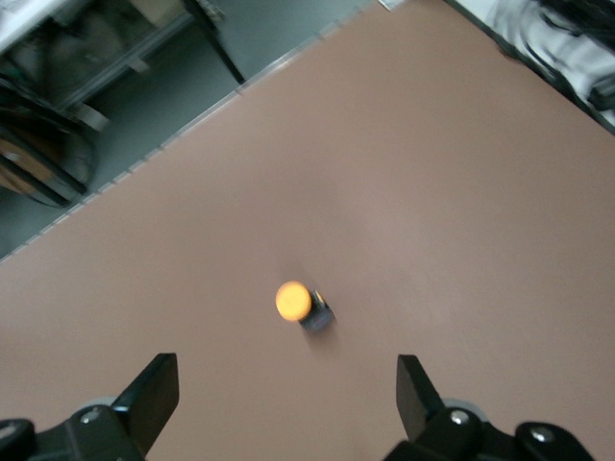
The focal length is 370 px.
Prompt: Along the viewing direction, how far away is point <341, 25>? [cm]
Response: ~63.7 cm

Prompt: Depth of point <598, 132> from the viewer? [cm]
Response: ~41.7 cm

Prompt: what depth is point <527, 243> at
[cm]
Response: ~40.2 cm

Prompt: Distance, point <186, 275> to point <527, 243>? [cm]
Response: ~45.4 cm

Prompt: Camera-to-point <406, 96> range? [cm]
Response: ~53.3 cm

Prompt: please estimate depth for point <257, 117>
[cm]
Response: ~63.0 cm

